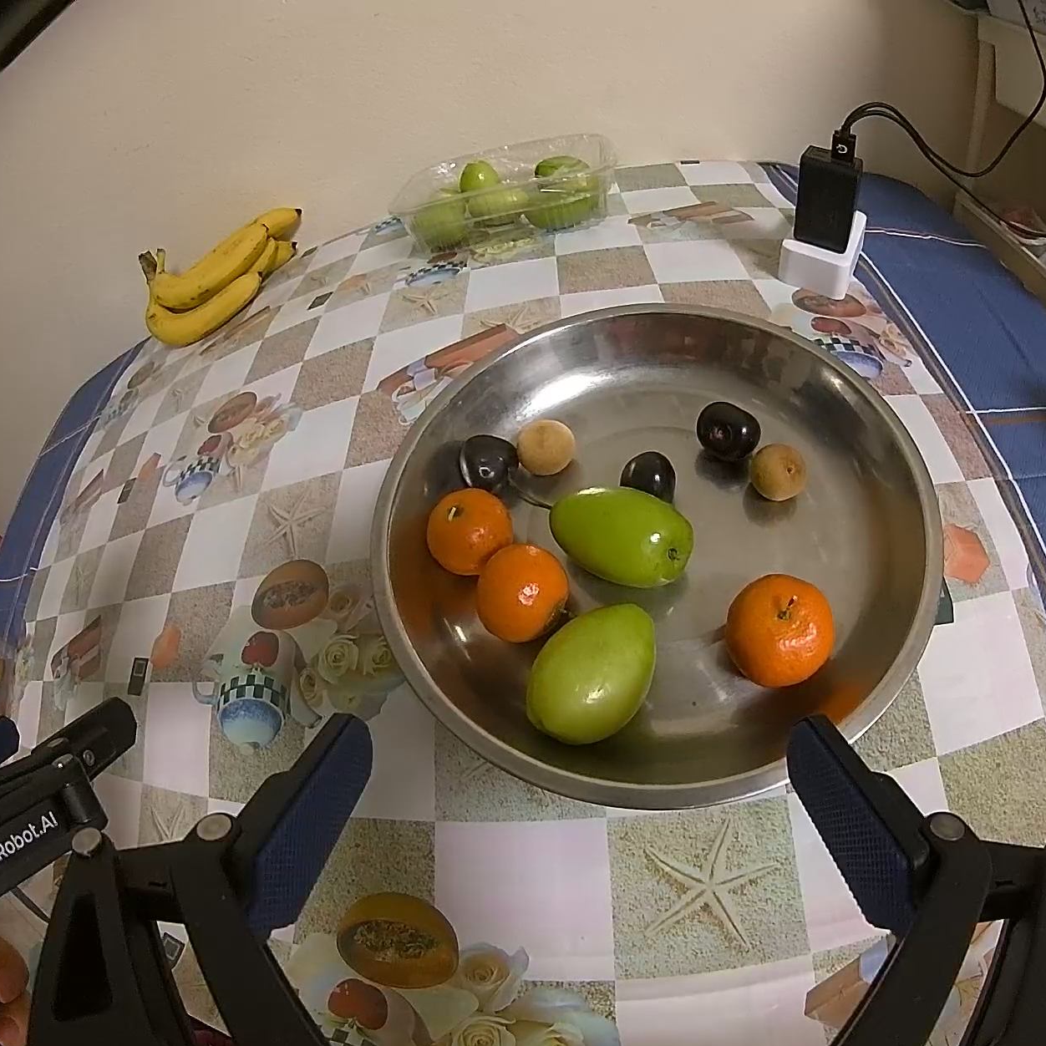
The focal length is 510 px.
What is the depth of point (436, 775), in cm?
18.7
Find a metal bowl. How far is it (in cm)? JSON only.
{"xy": [631, 375], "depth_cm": 25.5}
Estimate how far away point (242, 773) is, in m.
0.197
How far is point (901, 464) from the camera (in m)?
0.183
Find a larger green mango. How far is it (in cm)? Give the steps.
Location: (627, 537)
Edges: (553, 506), (687, 561)
Apparent span = sqrt((687 - 553)**2 + (561 - 506)**2) = 145 px
True span ~ 5.6 cm
Distance = focal length * true span / apparent span = 510 * 5.6 / 145 = 19.7 cm
